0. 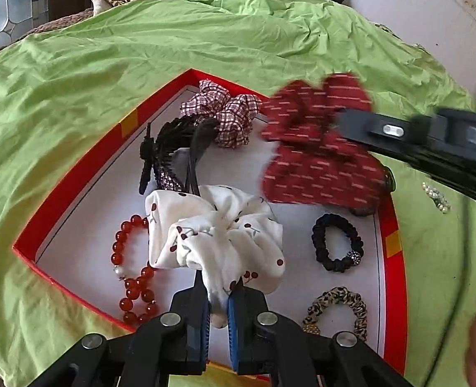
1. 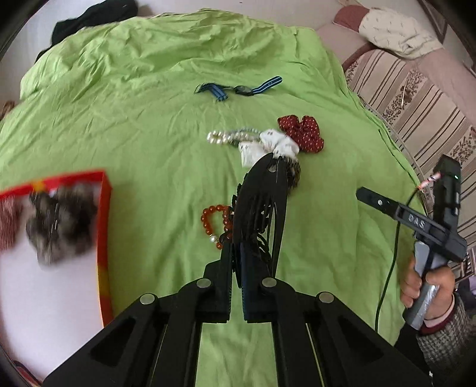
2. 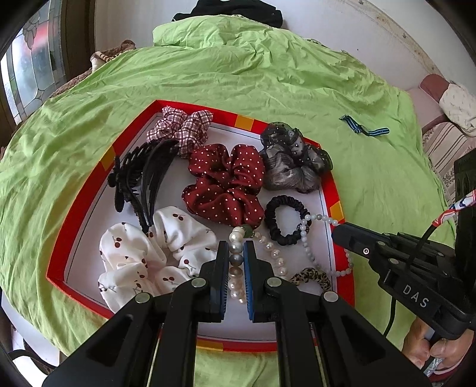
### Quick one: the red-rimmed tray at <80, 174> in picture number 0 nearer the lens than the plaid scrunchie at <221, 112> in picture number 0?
yes

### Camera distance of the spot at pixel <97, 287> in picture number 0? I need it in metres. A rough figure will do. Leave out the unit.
0.13

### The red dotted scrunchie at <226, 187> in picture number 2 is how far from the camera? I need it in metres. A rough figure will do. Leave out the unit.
0.16

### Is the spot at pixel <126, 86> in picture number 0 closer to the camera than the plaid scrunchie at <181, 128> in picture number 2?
no

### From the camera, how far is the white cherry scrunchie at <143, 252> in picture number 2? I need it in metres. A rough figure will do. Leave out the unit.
0.10

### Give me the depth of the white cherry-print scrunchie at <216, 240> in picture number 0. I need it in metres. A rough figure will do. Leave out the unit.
0.10

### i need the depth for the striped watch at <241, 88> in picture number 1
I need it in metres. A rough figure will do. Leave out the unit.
0.38

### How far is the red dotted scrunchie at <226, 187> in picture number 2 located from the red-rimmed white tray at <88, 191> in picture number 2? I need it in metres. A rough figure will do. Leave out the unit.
0.14

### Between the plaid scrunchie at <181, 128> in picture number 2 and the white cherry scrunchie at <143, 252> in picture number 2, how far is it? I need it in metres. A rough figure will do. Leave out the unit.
0.15

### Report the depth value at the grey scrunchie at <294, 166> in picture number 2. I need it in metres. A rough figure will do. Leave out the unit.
0.20

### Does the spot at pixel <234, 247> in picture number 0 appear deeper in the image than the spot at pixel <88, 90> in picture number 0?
no

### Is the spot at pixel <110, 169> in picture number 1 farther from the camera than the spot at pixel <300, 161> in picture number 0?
yes

